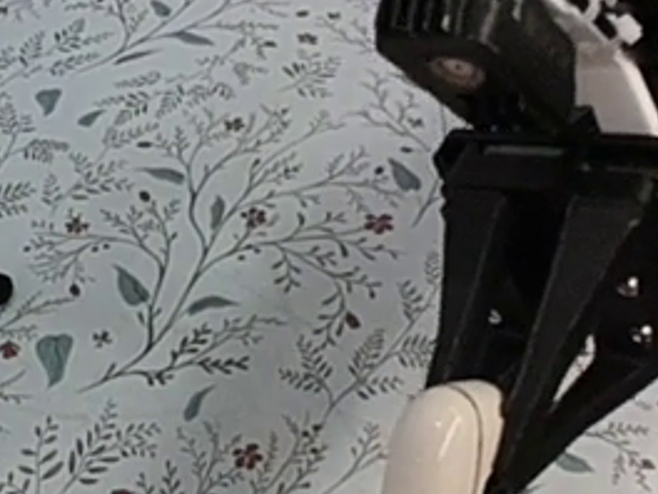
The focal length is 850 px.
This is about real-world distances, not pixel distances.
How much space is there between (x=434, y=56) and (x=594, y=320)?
0.265 feet

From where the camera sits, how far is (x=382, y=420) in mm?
418

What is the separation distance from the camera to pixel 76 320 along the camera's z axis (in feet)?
1.431

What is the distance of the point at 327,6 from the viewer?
69.7 cm

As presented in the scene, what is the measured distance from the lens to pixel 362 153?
22.12 inches

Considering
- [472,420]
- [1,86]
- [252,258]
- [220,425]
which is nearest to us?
[472,420]

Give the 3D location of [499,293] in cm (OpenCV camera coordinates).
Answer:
(5.2, 1.4, 25.5)

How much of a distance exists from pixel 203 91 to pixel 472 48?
424mm

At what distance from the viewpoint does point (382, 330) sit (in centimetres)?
45.8

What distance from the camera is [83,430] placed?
0.390 meters

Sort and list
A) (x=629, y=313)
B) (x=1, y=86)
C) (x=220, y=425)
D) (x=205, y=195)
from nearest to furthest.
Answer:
(x=629, y=313)
(x=220, y=425)
(x=205, y=195)
(x=1, y=86)

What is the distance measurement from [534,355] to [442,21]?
8.9 centimetres

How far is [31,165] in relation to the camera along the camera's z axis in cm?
51.7

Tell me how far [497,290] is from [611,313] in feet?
0.113

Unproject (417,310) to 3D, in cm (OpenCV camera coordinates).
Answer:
(4.9, 3.5, 47.1)

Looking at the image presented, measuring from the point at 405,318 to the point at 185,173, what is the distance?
16.9 centimetres

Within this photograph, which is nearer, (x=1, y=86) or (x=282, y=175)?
(x=282, y=175)

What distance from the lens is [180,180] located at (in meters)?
0.523

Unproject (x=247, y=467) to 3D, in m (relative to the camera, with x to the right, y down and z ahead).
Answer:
(-0.036, 0.103, 0.389)

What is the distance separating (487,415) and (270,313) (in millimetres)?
254

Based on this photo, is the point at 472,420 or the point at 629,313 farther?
the point at 629,313

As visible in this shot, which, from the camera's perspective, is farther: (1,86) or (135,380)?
(1,86)

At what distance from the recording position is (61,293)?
0.448 metres
